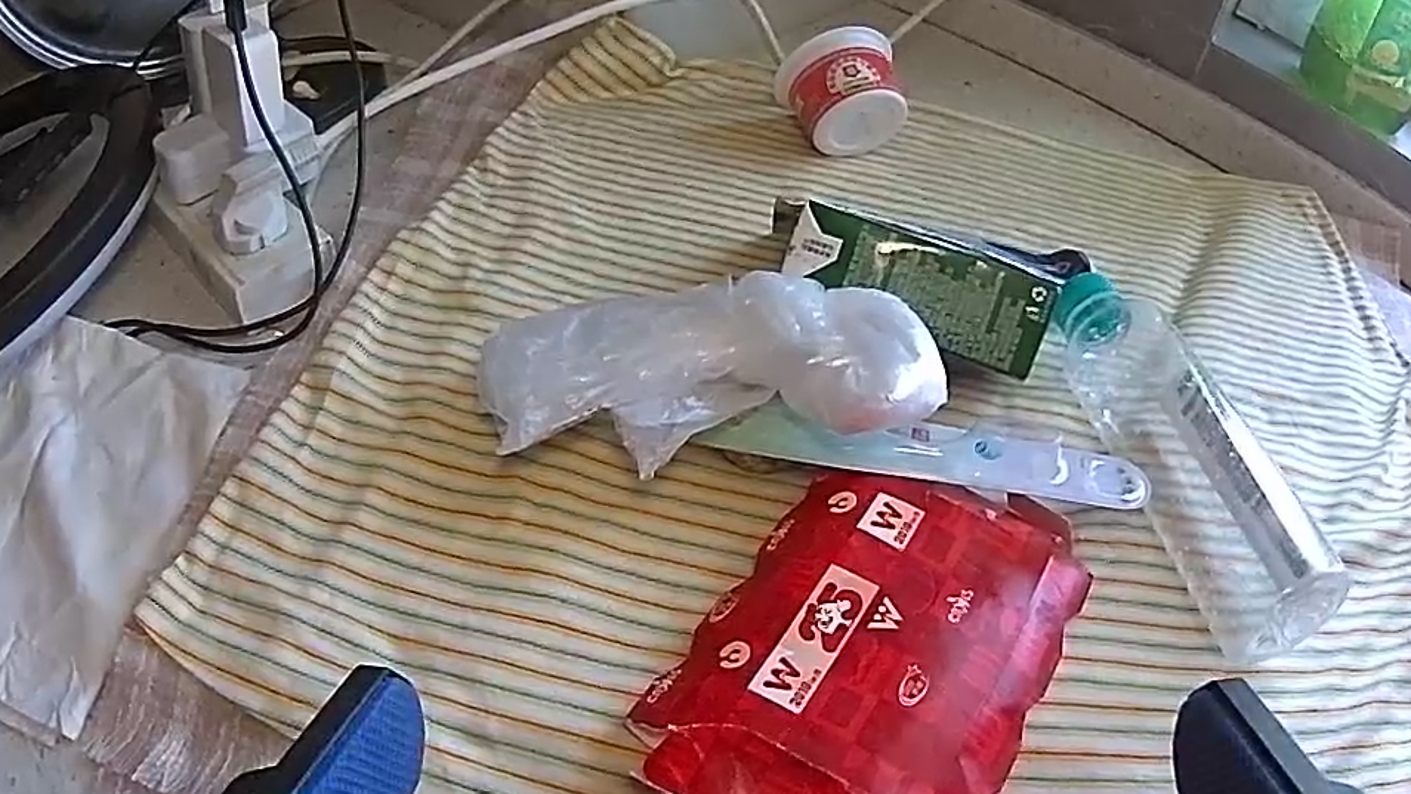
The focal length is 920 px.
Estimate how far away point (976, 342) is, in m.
0.350
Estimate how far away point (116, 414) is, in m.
0.316
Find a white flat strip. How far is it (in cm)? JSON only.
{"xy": [979, 459], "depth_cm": 32.3}
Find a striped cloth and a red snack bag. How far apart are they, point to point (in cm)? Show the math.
Striped cloth: pixel (491, 525), depth ≈ 30.6 cm
Red snack bag: pixel (876, 673), depth ≈ 26.4 cm
Offset in the image plane ≈ 13.5 cm
Depth offset = 30.6 - 26.4 = 4.2 cm
Distance = √(offset in the image plane² + depth offset²) = √(13.5² + 4.2²) = 14.1 cm
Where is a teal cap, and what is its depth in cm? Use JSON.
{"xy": [1092, 309], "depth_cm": 38.5}
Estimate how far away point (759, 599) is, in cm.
28.4
